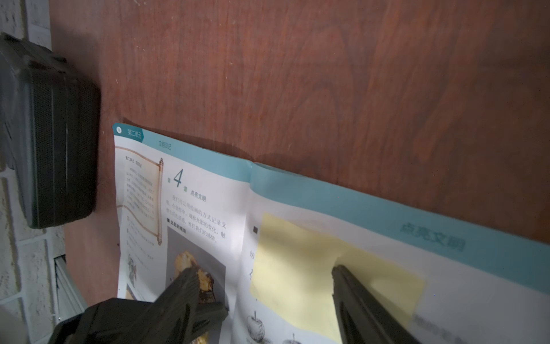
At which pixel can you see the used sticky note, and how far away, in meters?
(297, 261), 0.110 meters

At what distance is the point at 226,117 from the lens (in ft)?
0.436

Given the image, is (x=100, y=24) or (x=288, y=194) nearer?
(x=288, y=194)

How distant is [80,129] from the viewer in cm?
23.3

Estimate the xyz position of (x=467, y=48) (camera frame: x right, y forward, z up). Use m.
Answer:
(0.072, 0.069, 0.040)

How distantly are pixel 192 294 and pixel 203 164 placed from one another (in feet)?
0.269

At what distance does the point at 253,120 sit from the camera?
121 mm

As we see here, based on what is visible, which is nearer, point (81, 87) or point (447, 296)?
point (447, 296)

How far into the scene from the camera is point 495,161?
0.068 meters

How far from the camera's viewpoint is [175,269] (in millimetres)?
179

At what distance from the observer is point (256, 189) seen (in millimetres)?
122

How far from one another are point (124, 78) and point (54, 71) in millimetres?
78

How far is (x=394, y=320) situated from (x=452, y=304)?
36 millimetres

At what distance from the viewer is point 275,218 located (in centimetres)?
11.6

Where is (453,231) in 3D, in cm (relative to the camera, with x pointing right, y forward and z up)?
(7.2, 7.4, -2.2)

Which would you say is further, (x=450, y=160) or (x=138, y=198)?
(x=138, y=198)

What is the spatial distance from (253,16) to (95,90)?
0.231m

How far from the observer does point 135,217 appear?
8.49 inches
